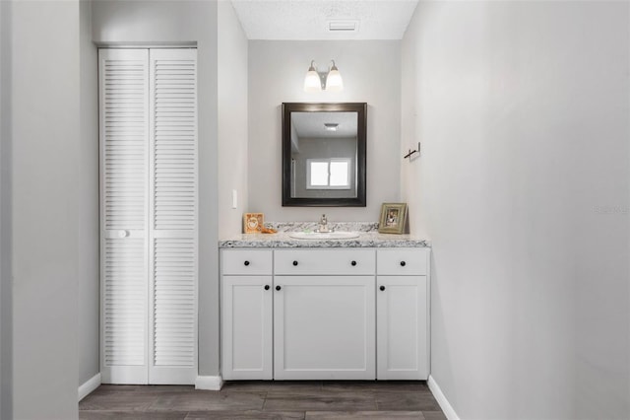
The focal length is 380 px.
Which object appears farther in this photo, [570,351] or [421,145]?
[421,145]

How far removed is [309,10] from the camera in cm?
251

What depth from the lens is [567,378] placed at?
39.4 inches

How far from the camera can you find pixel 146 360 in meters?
2.24

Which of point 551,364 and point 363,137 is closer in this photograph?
point 551,364

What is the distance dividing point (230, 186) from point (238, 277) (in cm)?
61

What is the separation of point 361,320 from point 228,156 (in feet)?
4.26

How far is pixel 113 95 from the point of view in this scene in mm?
2215

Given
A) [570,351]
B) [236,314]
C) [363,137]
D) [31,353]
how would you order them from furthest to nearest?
[363,137] → [236,314] → [570,351] → [31,353]

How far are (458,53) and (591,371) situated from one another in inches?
54.9

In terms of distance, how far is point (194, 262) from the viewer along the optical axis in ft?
7.30

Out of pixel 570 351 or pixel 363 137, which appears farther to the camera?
pixel 363 137

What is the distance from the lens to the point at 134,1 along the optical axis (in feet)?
7.06

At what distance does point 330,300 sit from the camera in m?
2.22

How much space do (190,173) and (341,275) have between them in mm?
1064

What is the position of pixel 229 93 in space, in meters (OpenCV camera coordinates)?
(-0.54, -0.74, 2.43)

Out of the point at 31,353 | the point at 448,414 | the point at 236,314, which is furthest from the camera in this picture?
the point at 236,314

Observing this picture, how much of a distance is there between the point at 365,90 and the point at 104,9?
1.77 meters

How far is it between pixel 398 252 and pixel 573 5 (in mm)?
1488

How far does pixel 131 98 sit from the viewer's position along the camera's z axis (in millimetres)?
2215

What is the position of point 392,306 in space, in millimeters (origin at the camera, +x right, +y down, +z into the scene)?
(451, 561, 2225)

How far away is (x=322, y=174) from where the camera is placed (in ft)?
9.64

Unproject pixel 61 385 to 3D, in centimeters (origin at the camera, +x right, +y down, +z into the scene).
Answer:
(-49, 34, 74)
